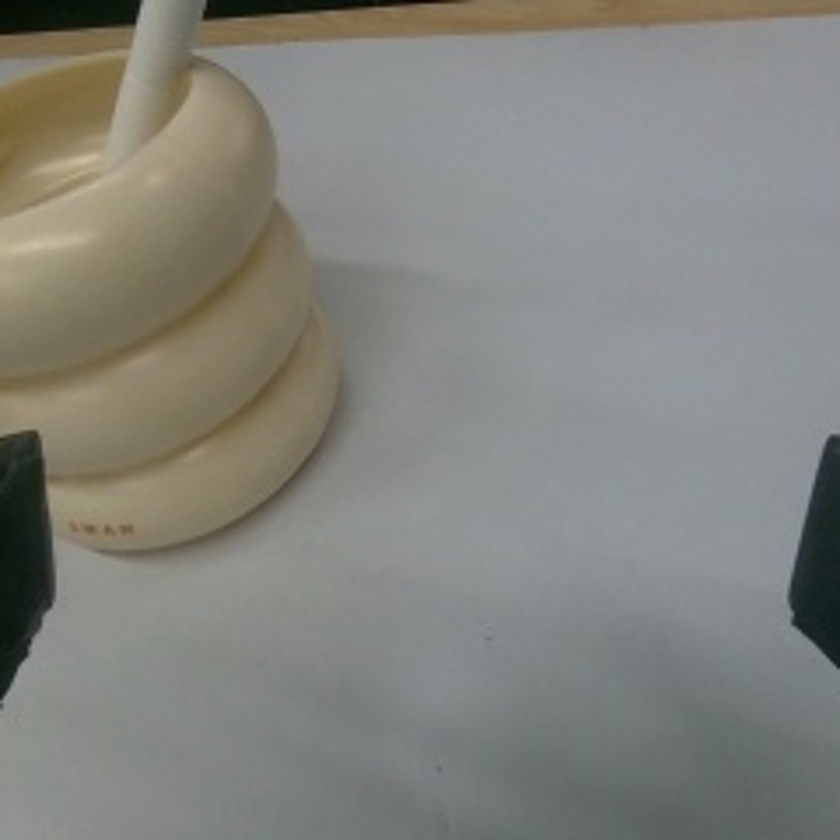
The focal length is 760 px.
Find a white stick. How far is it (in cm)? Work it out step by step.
Location: (145, 75)
Edge pixels: (123, 75), (181, 90)
Apparent span = √((181 - 123)² + (90 - 75)²) = 60 px
Real span ≈ 1.3 cm
Distance = focal length · real span / apparent span = 760 · 1.3 / 60 = 16.5 cm
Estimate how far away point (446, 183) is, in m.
0.302
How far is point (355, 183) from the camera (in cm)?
31.7
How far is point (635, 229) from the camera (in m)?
0.257
